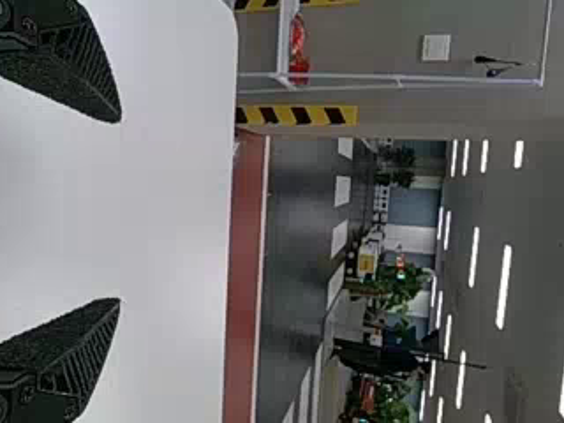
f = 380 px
Query: Need the closer of the point at x=335, y=230 and the point at x=69, y=166 to the camera.
Result: Closer: the point at x=69, y=166
Query: Which of these is closer to the viewer: the point at x=296, y=168 or the point at x=515, y=258?
Result: The point at x=296, y=168 is closer to the camera.
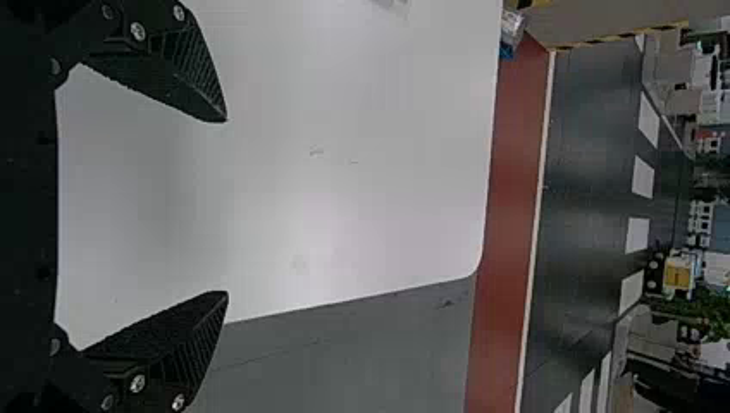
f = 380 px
Query: Need the closer of the point at x=684, y=136 and the point at x=687, y=64 to the camera.
Result: Closer: the point at x=687, y=64
Query: Which of these is closer to the viewer: the point at x=703, y=93 or the point at x=393, y=300?
Result: The point at x=393, y=300 is closer to the camera.
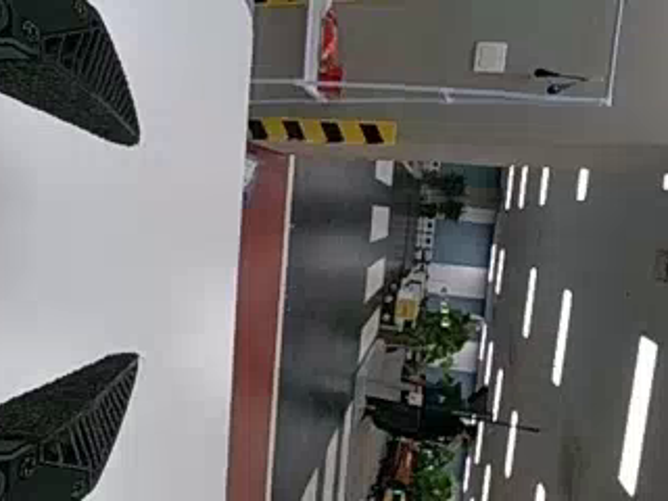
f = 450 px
Query: Need the closer of the point at x=625, y=422 and the point at x=529, y=418 to the camera.
Result: Closer: the point at x=625, y=422
Query: Which of these is closer to the viewer: the point at x=120, y=268 or the point at x=28, y=305?
Result: The point at x=28, y=305 is closer to the camera.
